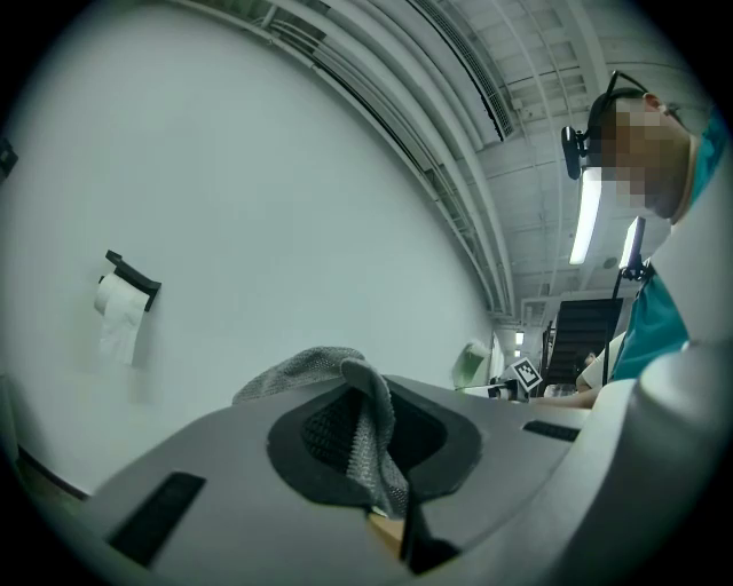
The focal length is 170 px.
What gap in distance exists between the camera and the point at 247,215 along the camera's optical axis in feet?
1.65

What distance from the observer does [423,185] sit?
1.18 meters

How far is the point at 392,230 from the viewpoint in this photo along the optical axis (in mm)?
996

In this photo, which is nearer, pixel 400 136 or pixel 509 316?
pixel 400 136

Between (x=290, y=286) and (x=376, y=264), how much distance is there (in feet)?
1.51

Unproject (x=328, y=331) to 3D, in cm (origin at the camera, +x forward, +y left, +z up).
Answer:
(69.9, 15.1, -16.7)

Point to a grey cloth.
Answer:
(368, 456)

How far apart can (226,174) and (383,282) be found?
84.0cm

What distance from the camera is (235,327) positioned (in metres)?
0.47

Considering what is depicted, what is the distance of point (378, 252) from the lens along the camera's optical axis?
91.0 cm

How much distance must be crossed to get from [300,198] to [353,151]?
1.630 feet

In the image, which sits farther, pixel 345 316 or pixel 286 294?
pixel 345 316

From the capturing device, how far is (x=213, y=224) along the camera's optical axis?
429 mm

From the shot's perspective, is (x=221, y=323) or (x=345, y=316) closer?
(x=221, y=323)

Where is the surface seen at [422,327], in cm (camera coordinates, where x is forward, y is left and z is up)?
(116.7, -40.6, -25.8)

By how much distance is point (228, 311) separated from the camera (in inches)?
18.20

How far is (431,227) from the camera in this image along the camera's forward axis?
1332 millimetres

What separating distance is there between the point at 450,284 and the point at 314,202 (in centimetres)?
136.9
